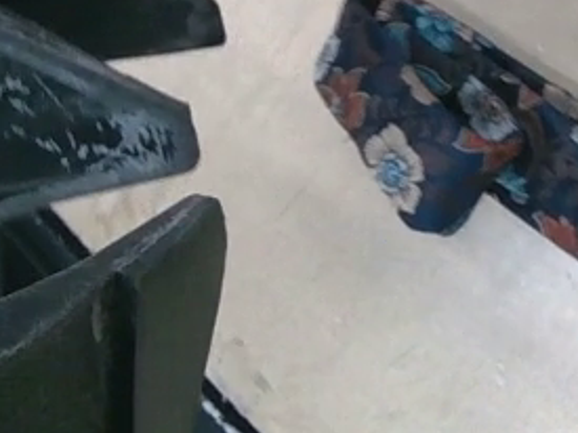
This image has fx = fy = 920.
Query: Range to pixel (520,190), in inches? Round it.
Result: roughly 10 inches
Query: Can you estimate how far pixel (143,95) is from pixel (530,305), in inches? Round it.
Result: roughly 6 inches
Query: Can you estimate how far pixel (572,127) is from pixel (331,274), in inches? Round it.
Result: roughly 5 inches
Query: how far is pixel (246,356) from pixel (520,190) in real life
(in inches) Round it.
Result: roughly 6 inches
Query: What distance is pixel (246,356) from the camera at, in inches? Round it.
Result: roughly 15 inches
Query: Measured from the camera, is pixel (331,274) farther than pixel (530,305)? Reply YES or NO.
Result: YES
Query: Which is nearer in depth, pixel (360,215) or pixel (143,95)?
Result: pixel (143,95)
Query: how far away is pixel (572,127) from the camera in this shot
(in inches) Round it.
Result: roughly 10 inches
